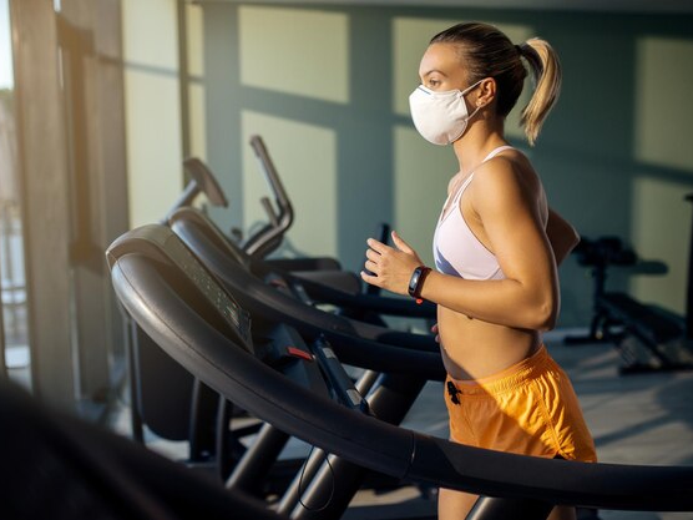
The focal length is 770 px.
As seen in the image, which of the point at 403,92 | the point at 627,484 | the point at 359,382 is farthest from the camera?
the point at 403,92

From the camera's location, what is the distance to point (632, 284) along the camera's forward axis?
5.42 metres

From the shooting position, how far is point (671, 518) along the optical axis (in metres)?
2.39

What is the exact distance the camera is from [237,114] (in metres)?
4.91

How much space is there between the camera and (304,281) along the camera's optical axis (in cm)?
240

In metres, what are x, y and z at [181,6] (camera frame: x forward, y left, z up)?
(4.70, 1.01, 1.55)

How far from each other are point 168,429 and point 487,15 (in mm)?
3742

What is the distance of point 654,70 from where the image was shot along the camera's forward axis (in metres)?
5.27

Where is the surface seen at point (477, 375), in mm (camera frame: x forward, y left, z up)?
(1186, -204, -180)

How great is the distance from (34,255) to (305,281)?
0.95m

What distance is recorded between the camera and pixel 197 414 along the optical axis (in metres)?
2.39

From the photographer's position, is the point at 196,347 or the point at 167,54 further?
the point at 167,54

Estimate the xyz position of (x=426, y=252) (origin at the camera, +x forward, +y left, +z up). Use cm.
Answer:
(523, -55, 5)

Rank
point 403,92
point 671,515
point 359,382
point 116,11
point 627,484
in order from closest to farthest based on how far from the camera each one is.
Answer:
1. point 627,484
2. point 359,382
3. point 671,515
4. point 116,11
5. point 403,92

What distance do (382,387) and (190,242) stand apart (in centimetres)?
55

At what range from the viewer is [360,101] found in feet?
16.6

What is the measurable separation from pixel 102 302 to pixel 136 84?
1464 millimetres

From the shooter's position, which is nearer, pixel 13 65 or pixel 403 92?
pixel 13 65

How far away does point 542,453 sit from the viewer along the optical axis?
115 centimetres

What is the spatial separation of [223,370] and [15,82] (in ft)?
6.63

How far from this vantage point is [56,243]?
8.79ft

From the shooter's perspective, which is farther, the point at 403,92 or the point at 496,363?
the point at 403,92

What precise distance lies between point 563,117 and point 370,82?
135 cm
